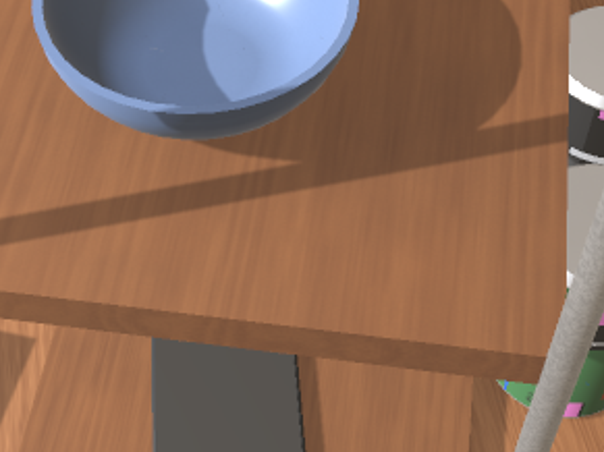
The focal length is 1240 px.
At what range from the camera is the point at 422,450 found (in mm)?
578

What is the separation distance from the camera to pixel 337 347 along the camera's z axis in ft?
1.105

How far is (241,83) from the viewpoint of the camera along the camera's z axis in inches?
15.01

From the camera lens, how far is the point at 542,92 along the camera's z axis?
1.269 feet
